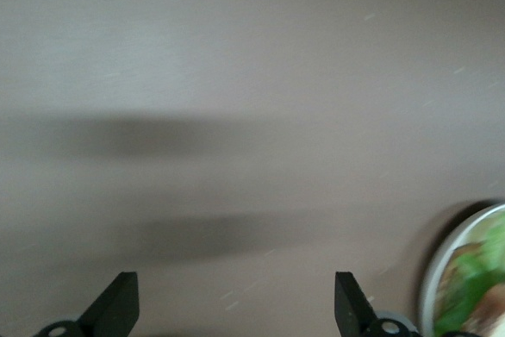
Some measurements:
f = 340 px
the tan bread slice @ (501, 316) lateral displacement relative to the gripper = 8.9 inches to the right
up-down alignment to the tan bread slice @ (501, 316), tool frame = 3.8 inches down
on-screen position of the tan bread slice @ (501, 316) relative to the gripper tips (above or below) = below
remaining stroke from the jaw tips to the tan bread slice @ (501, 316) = 4.9 inches
